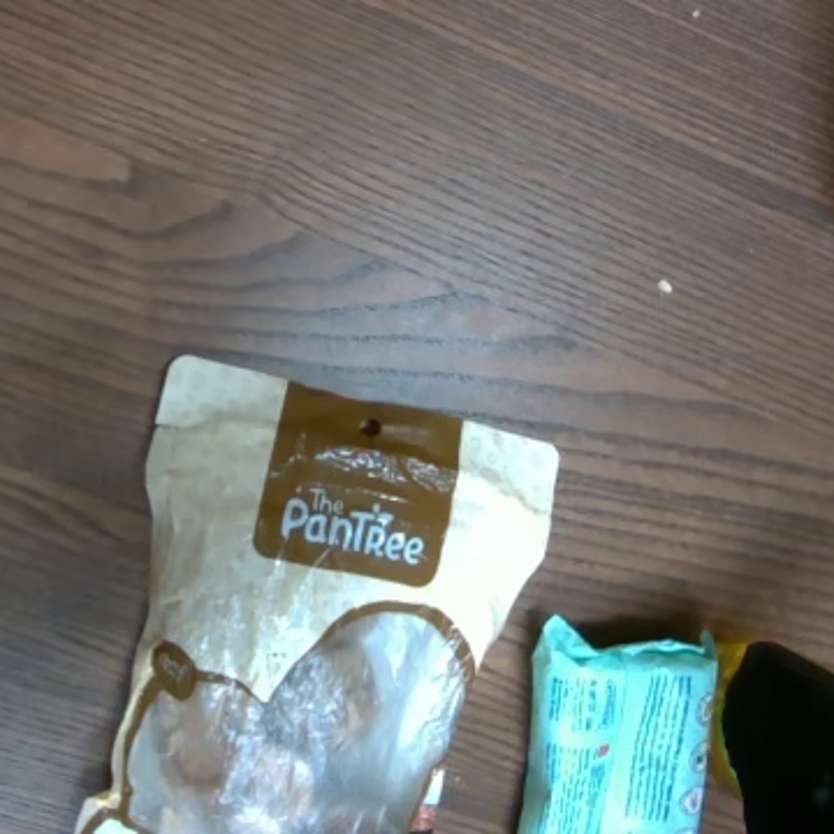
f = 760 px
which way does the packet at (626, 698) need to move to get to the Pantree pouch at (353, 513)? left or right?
left
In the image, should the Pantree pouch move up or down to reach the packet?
down
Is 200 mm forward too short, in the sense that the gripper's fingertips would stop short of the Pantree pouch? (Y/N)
N
